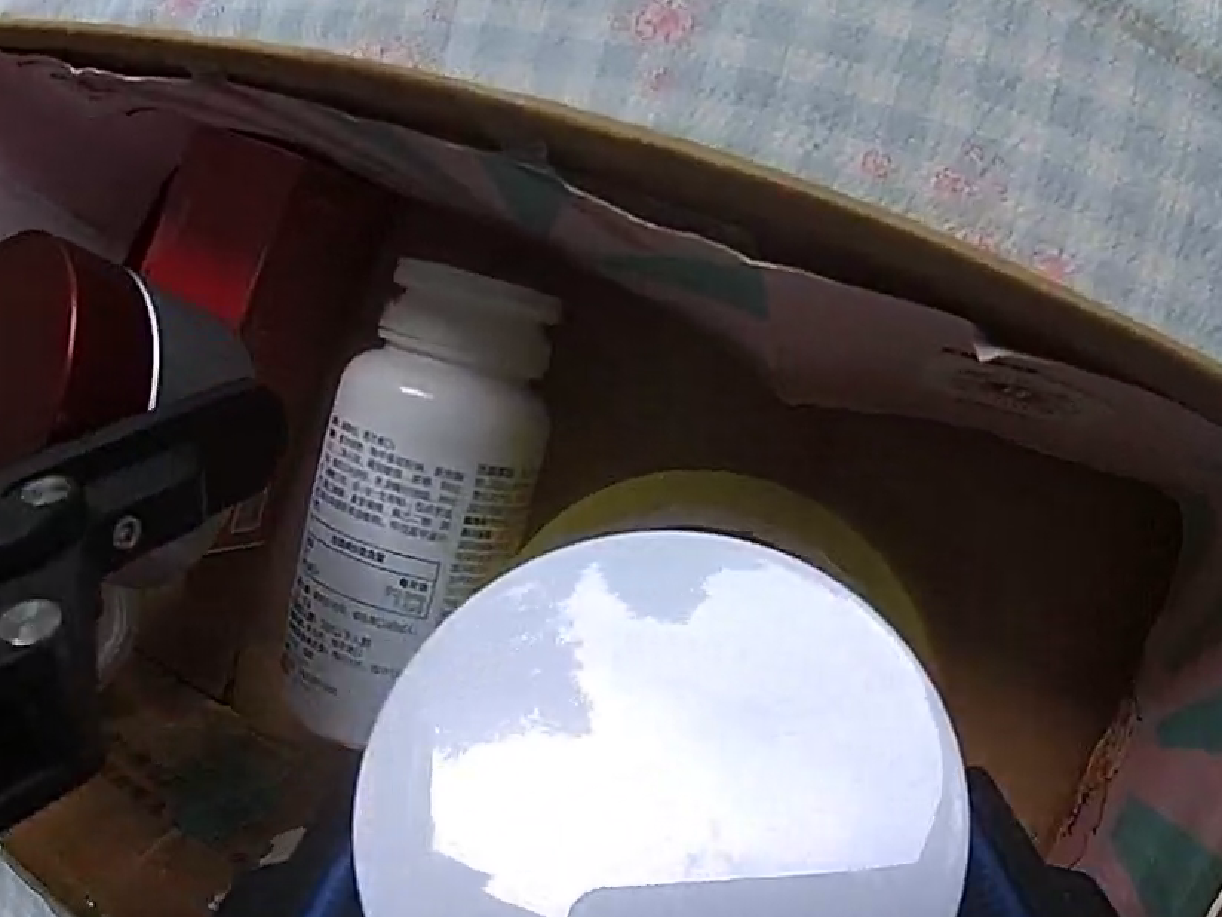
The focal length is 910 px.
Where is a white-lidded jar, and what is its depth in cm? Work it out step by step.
Location: (432, 448)
Endpoints: (363, 743), (474, 273)
Apparent size = sqrt((474 - 363)^2 + (743 - 273)^2) = 483 px
True size ≈ 10.3 cm
Distance = focal length * true size / apparent size = 910 * 10.3 / 483 = 19.4 cm
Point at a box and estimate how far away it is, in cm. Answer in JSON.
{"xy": [1164, 582], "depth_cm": 17.8}
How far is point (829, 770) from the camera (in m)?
0.09
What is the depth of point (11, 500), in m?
0.09
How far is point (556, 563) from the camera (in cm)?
10.5
